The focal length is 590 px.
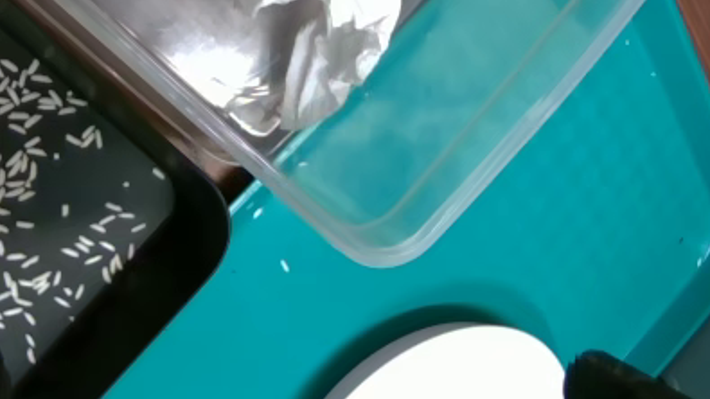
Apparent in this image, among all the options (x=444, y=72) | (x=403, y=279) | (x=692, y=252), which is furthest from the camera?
(x=692, y=252)

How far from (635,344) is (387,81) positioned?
0.271 m

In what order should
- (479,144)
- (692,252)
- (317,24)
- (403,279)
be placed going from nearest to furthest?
(479,144) < (317,24) < (403,279) < (692,252)

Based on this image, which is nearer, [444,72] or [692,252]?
[444,72]

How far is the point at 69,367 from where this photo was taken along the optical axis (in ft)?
0.734

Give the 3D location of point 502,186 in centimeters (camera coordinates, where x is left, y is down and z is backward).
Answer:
(-7.6, -0.8, -31.6)

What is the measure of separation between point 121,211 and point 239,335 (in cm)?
8.0

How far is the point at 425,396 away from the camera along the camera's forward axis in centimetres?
32.3

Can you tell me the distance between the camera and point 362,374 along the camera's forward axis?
0.290 m

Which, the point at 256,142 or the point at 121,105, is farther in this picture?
the point at 256,142

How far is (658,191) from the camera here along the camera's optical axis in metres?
0.380

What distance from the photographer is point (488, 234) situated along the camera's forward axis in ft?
1.051

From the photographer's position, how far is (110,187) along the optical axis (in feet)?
0.710

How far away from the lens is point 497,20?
276mm

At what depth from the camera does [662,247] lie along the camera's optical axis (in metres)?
0.397

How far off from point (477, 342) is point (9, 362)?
0.221 m

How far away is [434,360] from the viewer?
0.312 m

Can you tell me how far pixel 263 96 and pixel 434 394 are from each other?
191 millimetres

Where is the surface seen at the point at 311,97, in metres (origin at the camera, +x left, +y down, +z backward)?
(0.017, -0.038, -0.219)

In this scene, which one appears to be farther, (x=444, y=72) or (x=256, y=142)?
(x=444, y=72)

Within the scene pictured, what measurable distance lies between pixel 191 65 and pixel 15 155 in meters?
0.073

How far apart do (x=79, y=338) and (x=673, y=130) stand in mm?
347

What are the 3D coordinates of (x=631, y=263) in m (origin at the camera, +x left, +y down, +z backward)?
(-0.171, 0.039, -0.387)
